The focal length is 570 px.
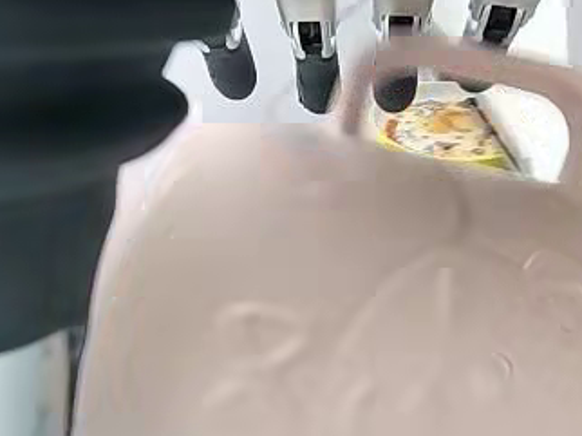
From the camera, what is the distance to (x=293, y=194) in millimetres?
111

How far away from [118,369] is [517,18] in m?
0.129

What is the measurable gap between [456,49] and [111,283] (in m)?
0.099

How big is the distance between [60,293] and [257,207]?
1.65 inches

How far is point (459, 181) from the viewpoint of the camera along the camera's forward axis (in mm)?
111

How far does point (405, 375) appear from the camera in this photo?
0.104 meters

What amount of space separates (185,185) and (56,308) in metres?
0.039

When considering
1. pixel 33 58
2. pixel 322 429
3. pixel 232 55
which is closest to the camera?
pixel 33 58

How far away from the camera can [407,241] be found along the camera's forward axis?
0.109 m

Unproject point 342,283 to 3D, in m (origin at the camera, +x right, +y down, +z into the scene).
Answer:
(0.010, 0.012, 0.107)

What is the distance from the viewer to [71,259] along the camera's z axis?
77 mm

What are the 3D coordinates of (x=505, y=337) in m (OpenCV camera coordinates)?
(0.040, 0.023, 0.105)

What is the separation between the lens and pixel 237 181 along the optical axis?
11.2 cm

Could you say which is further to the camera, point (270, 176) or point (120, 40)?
point (270, 176)

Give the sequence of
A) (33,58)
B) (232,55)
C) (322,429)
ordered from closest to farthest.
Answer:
(33,58), (322,429), (232,55)

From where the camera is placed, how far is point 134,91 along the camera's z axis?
7.1cm

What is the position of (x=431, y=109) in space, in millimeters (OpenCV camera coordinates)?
(177, -137, 701)

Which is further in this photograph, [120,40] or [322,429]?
[322,429]

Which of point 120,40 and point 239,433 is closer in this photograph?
point 120,40

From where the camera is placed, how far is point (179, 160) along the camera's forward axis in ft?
0.369

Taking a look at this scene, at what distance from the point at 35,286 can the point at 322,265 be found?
0.050 metres

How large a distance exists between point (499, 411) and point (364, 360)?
0.089 feet

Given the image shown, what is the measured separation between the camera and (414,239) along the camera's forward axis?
0.109 meters
